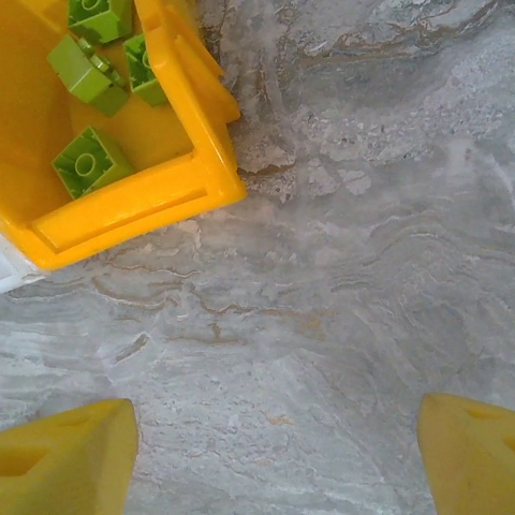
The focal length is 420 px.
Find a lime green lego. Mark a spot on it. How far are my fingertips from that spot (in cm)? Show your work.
Where the fingertips would meet: at (277, 416), depth ≈ 9.3 cm
Lime green lego: at (93, 161), depth ≈ 22.5 cm
Forward = object depth − fingertip depth = 22.5 − 9.3 = 13.2 cm
Right of the fingertips ≈ -9.8 cm
Down from the fingertips ≈ -8.8 cm
Straight-line distance = √(forward² + right² + down²) = √(13.2² + (-9.8)² + (-8.8)²) = 18.6 cm
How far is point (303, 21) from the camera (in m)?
0.22
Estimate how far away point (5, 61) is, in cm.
22.7
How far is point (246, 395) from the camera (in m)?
0.20
